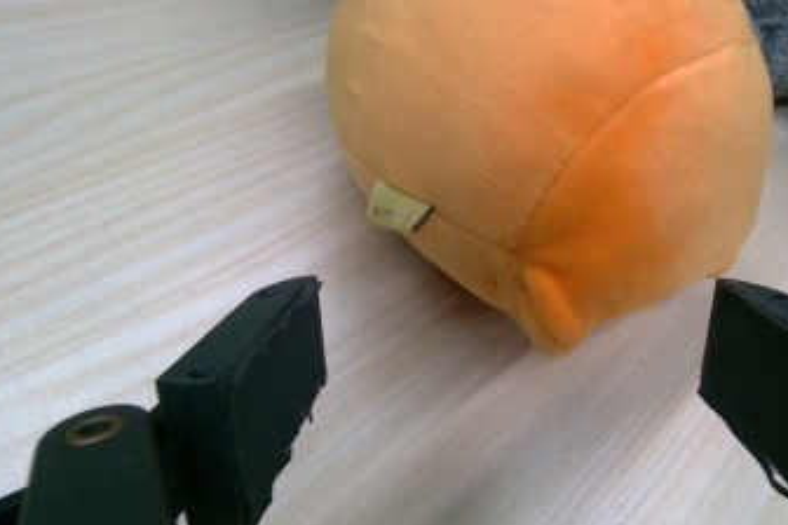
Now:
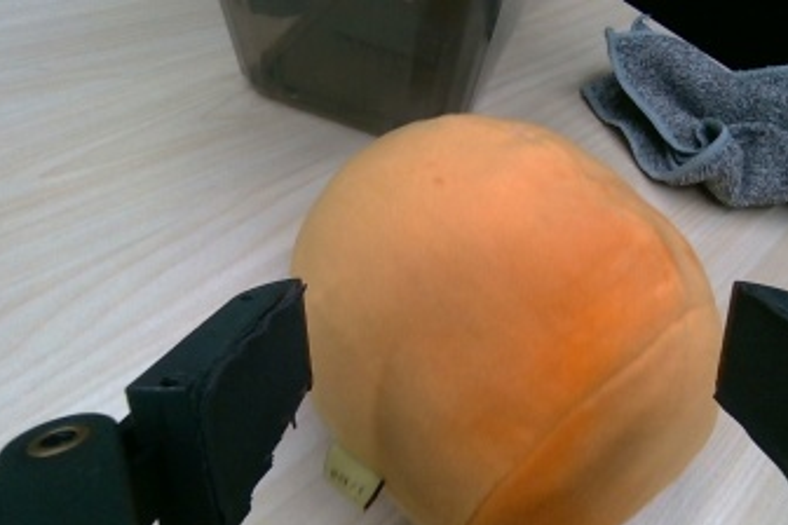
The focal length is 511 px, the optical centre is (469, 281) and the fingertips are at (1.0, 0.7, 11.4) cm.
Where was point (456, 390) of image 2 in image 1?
[525, 66]
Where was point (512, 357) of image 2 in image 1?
[586, 28]
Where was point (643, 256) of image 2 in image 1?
out of view
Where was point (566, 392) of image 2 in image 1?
[641, 66]
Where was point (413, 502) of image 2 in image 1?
[468, 208]
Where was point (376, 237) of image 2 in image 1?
out of view
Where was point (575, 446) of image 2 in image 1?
[648, 125]
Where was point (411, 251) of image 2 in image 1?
out of view
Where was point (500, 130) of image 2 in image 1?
out of view
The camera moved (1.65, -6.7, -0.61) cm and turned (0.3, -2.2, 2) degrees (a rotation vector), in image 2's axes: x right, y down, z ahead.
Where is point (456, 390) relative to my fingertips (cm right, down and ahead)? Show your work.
In image 1: (525, 66)
Lens distortion: small
With the camera's turn undone = (525, 66) rotated by (-0.3, 2.2, -2) degrees = (537, 66)
Parallax in y = 66 - 390 = -324 px
Pixels from centre = 66 - 281 = -215 px
Depth = (focal length * move down - pixels from centre * move ahead) / parallax = (511 * (-6.7) - (-215) * (-0.61)) / (-324) = (-3423.7 - 131.15) / (-324) = -3554.85 / (-324) = 11.0 cm
Right of the camera = (x - centre x) * depth / focal length = (456 - 469) * 11.0 / 511 = -0.3 cm
Down from the camera = (y - centre y) * depth / focal length = (390 - 281) * 11.0 / 511 = 2.3 cm
Offset = (right, down, depth) - fingertips = (-0.3, 2.3, 11.0) - (1.0, 0.7, 11.4) = (-1.3, 1.6, -0.4) cm
Between the fingers? maybe
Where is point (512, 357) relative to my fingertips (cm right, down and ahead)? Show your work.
In image 1: (586, 28)
Lens distortion: small
With the camera's turn undone = (586, 28) rotated by (-0.3, 2.2, -2) degrees = (598, 25)
Parallax in y = 25 - 357 = -332 px
Pixels from centre = 25 - 281 = -256 px
Depth = (focal length * move down - pixels from centre * move ahead) / parallax = (511 * (-6.7) - (-256) * (-0.61)) / (-332) = (-3423.7 - 156.16) / (-332) = -3579.86 / (-332) = 10.8 cm
Right of the camera = (x - centre x) * depth / focal length = (512 - 469) * 10.8 / 511 = 0.9 cm
Down from the camera = (y - centre y) * depth / focal length = (357 - 281) * 10.8 / 511 = 1.6 cm
Offset = (right, down, depth) - fingertips = (0.9, 1.6, 10.8) - (1.0, 0.7, 11.4) = (-0.1, 0.9, -0.6) cm
Between the fingers? yes
